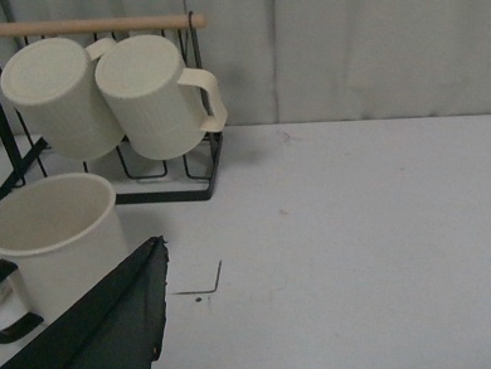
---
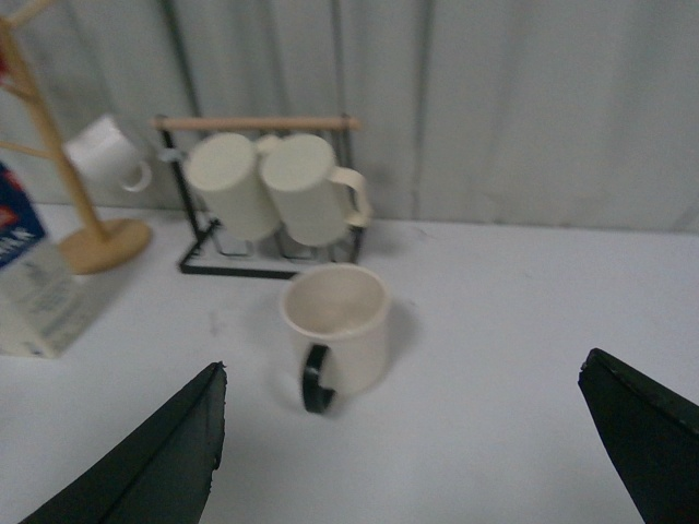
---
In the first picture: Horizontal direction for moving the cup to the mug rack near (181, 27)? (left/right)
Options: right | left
right
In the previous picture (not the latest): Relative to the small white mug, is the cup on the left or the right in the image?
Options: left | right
left
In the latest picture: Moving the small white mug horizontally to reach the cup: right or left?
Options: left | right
right
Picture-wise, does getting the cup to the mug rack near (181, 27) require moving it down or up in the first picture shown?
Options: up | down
up
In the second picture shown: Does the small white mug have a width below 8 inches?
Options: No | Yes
Yes
